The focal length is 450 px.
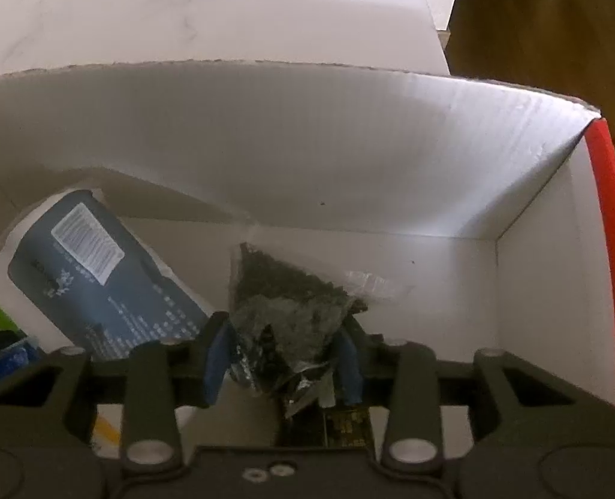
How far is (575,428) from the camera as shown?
59mm

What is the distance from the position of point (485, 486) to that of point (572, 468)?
1.4 centimetres

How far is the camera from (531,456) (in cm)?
5.4

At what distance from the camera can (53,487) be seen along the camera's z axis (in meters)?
0.045

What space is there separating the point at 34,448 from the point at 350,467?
0.153ft

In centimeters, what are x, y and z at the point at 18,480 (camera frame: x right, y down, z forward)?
(-3.9, 3.2, 4.5)

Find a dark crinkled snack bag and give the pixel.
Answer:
[288,308]

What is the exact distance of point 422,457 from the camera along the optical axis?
0.059 metres

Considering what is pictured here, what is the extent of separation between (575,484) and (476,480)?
15 mm

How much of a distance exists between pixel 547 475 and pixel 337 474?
0.098 ft

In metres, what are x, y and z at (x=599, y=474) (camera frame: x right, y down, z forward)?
(0.042, 0.033, 0.047)

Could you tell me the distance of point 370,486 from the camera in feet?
0.175

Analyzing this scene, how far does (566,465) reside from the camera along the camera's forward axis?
0.167 ft

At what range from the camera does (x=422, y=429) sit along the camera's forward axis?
6.6 centimetres

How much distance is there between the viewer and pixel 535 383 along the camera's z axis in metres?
0.078
